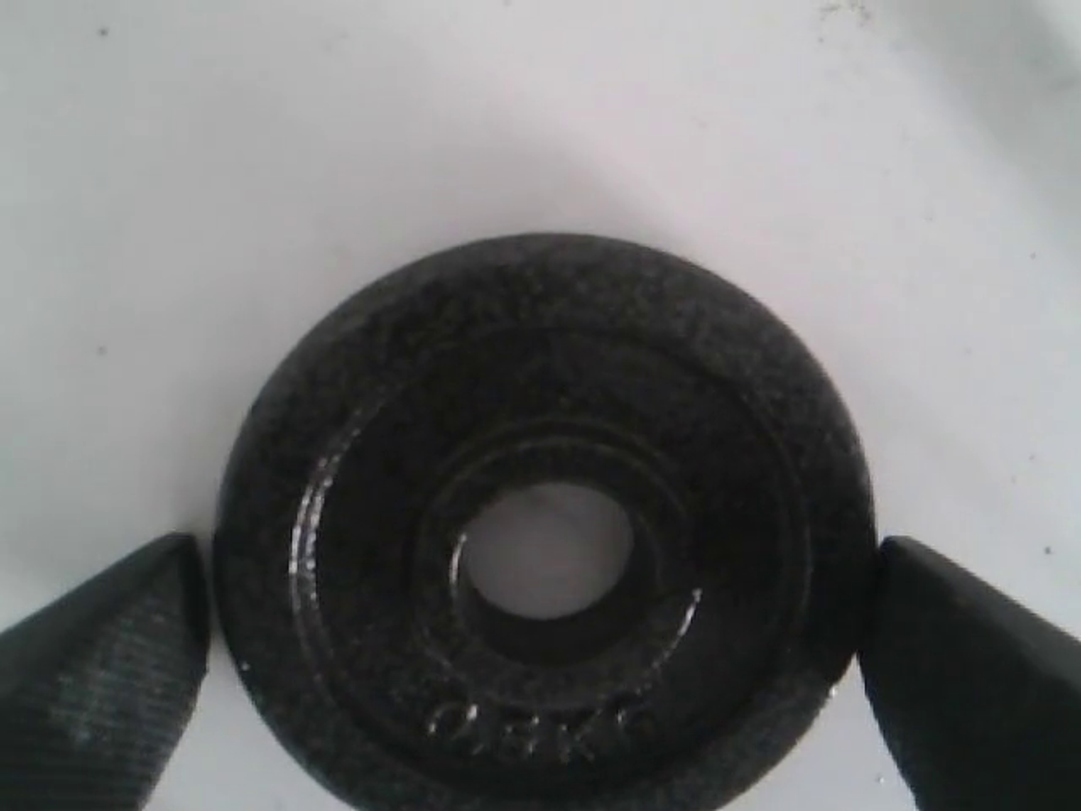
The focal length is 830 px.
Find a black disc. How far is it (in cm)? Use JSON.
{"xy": [500, 367], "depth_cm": 10.4}
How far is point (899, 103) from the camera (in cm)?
11.4
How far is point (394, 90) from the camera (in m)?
0.109
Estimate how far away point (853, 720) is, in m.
0.134
